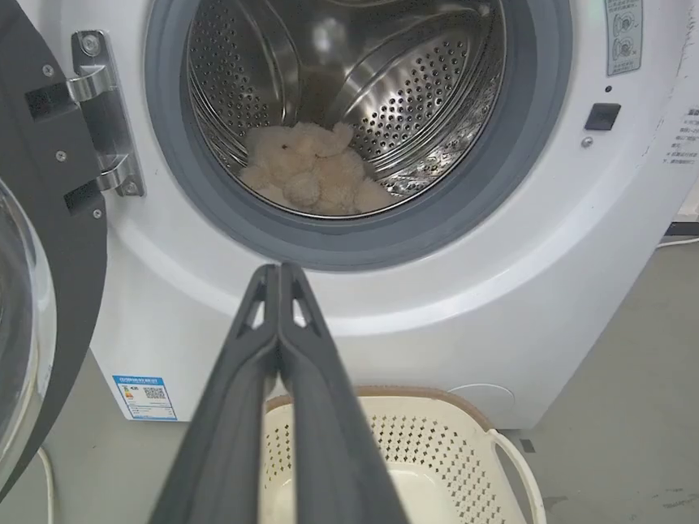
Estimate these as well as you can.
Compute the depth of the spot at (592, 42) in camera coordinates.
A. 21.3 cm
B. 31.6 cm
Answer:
B
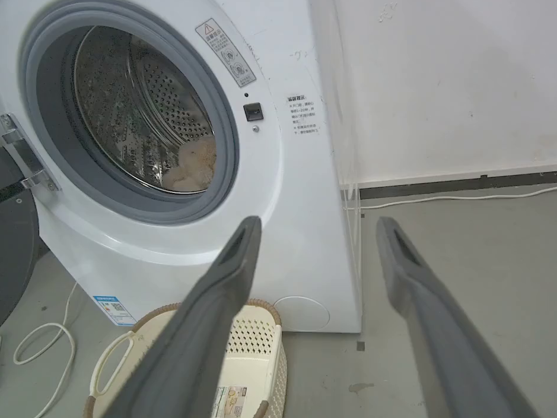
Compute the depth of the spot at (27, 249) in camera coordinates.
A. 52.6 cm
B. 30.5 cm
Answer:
A
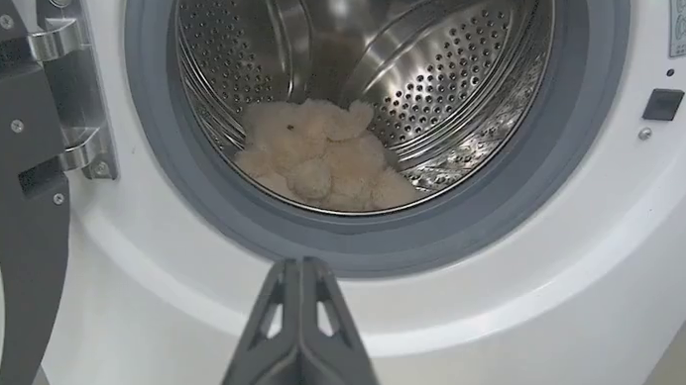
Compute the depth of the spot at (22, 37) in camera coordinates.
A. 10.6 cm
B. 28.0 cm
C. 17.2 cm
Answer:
B
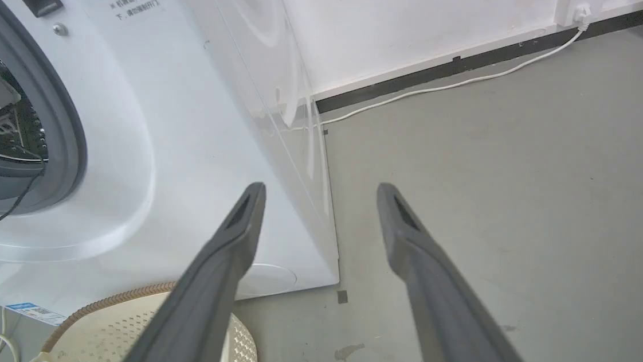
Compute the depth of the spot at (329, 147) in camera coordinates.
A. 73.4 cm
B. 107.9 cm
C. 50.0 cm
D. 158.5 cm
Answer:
A
